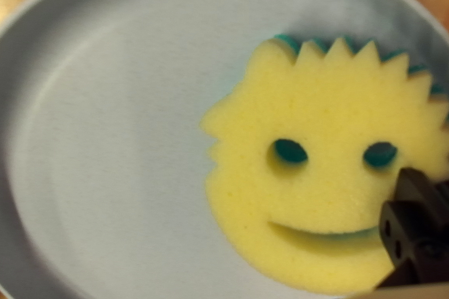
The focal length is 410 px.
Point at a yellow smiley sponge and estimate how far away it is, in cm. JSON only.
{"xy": [328, 120], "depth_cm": 14.6}
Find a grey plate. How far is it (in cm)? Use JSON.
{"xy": [79, 165], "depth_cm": 19.7}
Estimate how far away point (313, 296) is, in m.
0.265
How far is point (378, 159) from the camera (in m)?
0.159
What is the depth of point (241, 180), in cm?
16.2
